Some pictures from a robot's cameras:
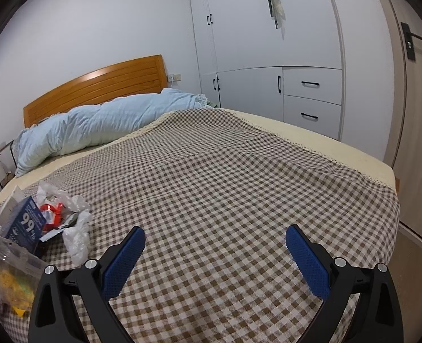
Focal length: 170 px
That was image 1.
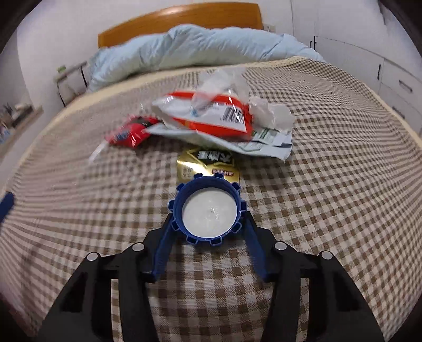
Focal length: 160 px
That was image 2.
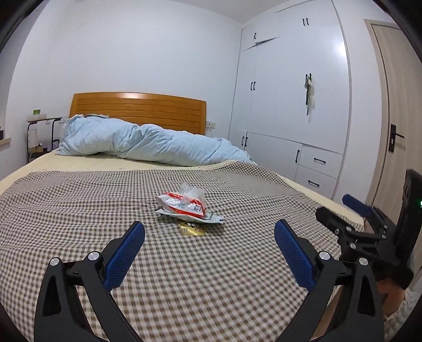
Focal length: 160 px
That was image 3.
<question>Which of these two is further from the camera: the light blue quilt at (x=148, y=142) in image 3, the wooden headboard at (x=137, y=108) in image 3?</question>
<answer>the wooden headboard</answer>
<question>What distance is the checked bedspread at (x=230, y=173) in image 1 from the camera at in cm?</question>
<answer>approximately 34.4 centimetres</answer>
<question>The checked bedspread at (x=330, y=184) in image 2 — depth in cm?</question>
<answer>approximately 13.8 centimetres</answer>
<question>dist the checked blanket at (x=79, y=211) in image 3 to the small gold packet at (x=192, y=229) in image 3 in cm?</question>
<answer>approximately 32.5 centimetres</answer>
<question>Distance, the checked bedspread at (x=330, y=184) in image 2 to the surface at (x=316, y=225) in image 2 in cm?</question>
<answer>approximately 5.5 centimetres</answer>
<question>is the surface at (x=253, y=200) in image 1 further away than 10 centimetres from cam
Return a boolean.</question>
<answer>true</answer>
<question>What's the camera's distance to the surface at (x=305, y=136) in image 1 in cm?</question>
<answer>approximately 47.4 centimetres</answer>
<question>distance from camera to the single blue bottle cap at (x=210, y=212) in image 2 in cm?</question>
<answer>approximately 11.5 centimetres</answer>
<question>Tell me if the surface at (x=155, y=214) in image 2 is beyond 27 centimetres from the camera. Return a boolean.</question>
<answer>false</answer>
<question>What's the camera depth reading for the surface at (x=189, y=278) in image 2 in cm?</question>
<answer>approximately 9.5 centimetres</answer>
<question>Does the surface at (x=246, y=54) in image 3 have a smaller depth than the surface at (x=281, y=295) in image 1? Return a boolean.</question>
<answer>false</answer>
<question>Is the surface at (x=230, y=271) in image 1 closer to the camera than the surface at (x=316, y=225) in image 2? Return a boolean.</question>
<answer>false</answer>
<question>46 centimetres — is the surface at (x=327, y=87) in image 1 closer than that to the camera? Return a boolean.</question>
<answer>false</answer>
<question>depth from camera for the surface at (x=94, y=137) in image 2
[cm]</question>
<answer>approximately 26.5 centimetres</answer>
